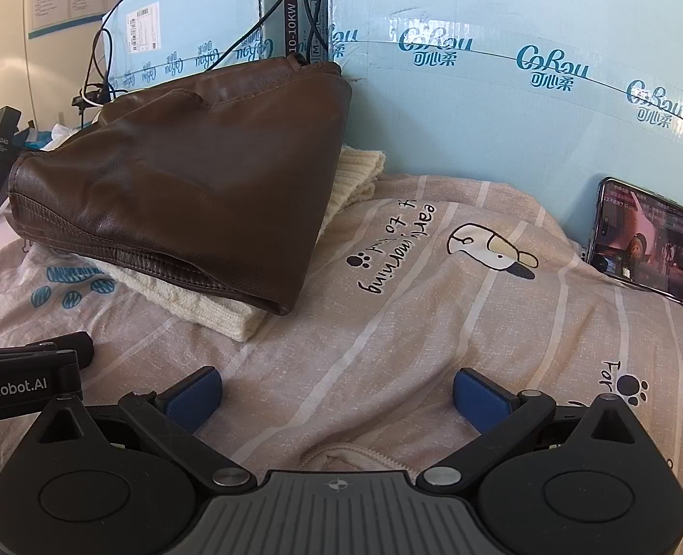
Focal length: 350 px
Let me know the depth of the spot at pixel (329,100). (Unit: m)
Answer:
0.21 m
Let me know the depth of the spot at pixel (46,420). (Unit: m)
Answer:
0.06 m
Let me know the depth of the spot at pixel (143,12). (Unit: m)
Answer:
0.35 m
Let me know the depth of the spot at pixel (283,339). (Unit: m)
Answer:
0.16 m
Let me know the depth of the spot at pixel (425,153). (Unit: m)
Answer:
0.26 m
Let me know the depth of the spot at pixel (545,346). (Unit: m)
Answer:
0.15 m
